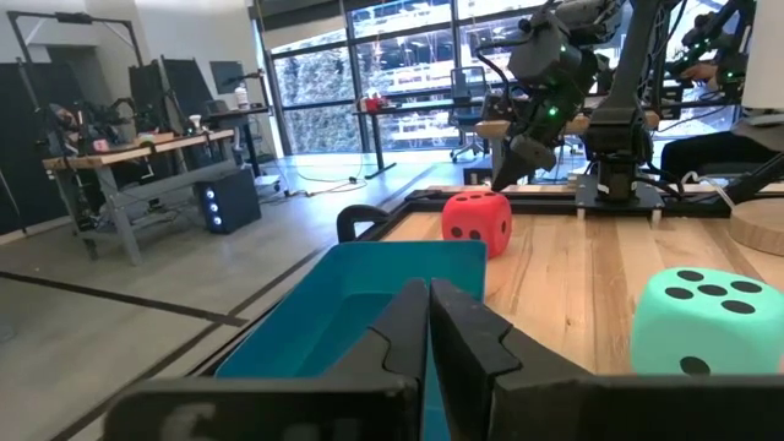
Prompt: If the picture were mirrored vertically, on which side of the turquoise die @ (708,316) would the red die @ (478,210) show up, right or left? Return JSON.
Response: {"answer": "left"}

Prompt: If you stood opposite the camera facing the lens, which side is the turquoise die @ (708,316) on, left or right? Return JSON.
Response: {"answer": "left"}

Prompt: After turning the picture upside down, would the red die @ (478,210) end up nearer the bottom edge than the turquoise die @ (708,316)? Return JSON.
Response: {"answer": "yes"}

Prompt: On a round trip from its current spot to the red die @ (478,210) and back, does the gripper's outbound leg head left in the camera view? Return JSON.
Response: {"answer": "no"}

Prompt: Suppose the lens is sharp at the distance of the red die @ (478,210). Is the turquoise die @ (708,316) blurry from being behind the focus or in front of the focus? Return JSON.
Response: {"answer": "in front of the focus"}

